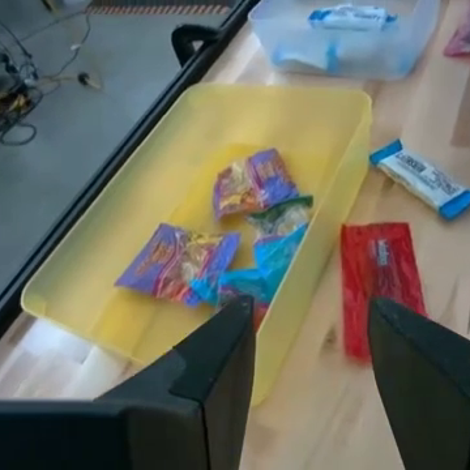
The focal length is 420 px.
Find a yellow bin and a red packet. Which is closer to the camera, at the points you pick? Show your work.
Yellow bin: pixel (225, 122), depth ≈ 42.4 cm
Red packet: pixel (376, 246), depth ≈ 31.4 cm
Depths: 31.4 < 42.4
Closer: red packet
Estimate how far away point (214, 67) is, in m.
0.547
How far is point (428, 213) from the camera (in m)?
0.327
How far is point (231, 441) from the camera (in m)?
0.079
